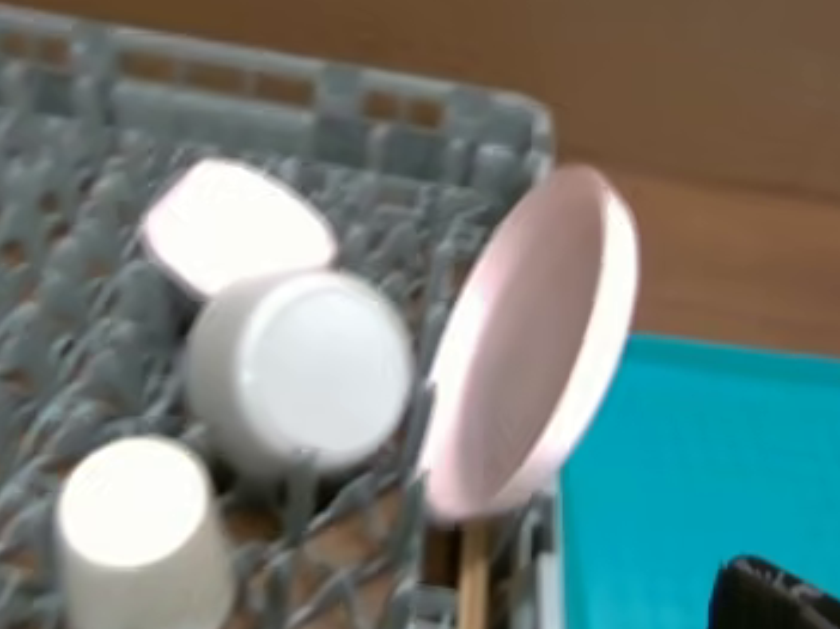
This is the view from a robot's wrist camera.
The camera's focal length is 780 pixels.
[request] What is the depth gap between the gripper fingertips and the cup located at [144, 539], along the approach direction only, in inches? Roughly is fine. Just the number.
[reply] 6
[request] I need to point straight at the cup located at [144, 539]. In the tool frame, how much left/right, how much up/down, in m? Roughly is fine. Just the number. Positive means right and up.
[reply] -0.07, -0.13
